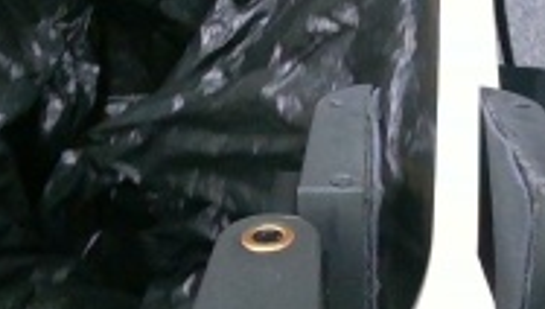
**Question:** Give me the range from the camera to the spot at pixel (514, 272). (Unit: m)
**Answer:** Roughly 0.081 m

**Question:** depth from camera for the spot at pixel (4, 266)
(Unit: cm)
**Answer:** Roughly 18.5 cm

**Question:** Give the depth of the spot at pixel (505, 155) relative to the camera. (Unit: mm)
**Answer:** Roughly 83 mm

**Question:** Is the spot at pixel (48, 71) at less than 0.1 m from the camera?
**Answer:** No

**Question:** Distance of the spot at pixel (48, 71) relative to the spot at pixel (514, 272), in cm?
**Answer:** Roughly 19.1 cm

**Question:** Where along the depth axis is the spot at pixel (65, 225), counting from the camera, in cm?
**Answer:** Roughly 21.2 cm

